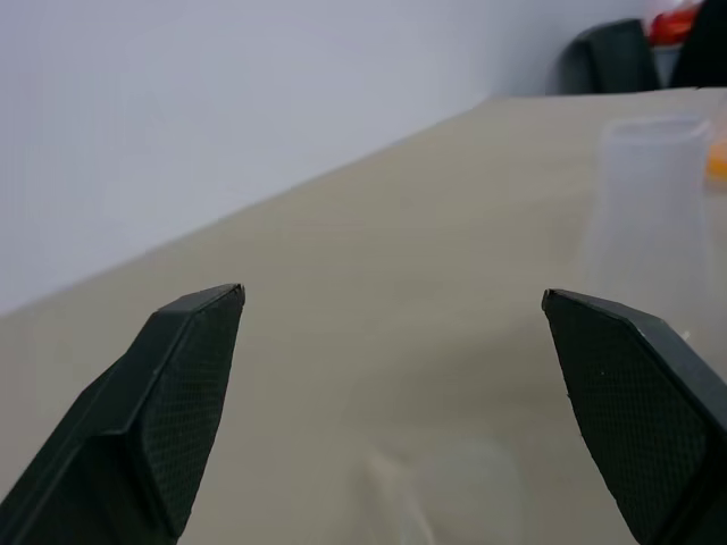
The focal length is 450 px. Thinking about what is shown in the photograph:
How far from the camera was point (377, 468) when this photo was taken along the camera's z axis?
0.20 meters

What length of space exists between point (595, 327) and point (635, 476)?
0.03 metres

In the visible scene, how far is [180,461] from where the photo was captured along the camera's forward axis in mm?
67

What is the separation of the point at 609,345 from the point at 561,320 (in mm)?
20

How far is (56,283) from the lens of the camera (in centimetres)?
48.6

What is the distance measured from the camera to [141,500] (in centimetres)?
6.1

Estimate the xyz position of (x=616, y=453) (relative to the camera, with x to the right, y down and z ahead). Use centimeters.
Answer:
(4.2, 3.0, 7.4)

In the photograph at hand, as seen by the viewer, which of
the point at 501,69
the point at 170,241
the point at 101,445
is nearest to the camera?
the point at 101,445

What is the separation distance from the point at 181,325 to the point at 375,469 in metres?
0.16

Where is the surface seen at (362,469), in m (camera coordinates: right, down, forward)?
(0.000, 0.091, 0.206)

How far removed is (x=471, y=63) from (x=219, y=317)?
0.87m

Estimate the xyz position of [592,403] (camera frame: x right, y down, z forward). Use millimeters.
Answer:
(42, 24, 81)

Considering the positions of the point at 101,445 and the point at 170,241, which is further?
the point at 170,241

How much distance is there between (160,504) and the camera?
6.3 cm

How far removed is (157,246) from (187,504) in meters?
0.52

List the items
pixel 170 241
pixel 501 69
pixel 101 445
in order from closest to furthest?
pixel 101 445 → pixel 170 241 → pixel 501 69

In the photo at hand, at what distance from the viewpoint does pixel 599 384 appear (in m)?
0.08

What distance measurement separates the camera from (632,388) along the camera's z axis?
0.229 ft

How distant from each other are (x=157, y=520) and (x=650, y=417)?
74 millimetres

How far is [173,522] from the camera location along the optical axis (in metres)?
0.07

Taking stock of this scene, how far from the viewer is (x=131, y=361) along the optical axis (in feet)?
0.21

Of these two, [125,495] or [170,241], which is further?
[170,241]

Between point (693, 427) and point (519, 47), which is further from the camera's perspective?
point (519, 47)
